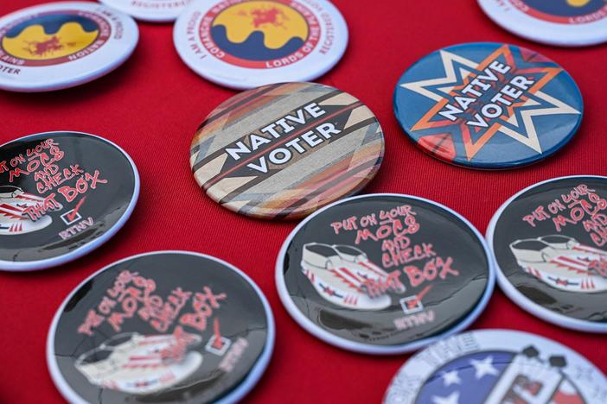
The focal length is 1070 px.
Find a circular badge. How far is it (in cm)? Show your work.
Pixel: (385, 273)
Edge pixels: (276, 276), (492, 271)
Size in the image = sqrt((492 - 276)^2 + (276 - 271)^2) = 216 px
True size ≈ 5.7 cm
Distance from the camera = focal length * true size / size in the image = 1070 * 5.7 / 216 = 28.2 cm
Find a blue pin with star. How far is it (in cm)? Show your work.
Pixel: (488, 105)
Edge pixels: (395, 100), (582, 110)
Size in the image = sqrt((582 - 395)^2 + (110 - 100)^2) = 187 px
True size ≈ 5.6 cm
Distance from the camera = focal length * true size / size in the image = 1070 * 5.6 / 187 = 32.0 cm
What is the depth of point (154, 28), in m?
0.36
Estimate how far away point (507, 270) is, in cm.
28.2
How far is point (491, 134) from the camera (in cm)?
31.5
